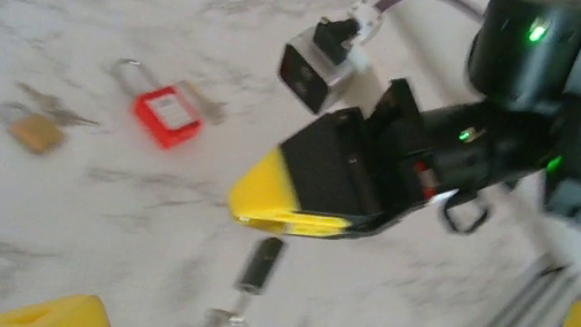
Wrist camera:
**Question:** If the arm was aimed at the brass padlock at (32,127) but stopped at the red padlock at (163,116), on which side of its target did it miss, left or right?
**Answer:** right

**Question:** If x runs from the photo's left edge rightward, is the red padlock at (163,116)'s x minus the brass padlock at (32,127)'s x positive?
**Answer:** yes

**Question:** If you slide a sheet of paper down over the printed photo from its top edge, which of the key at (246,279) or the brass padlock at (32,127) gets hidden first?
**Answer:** the brass padlock

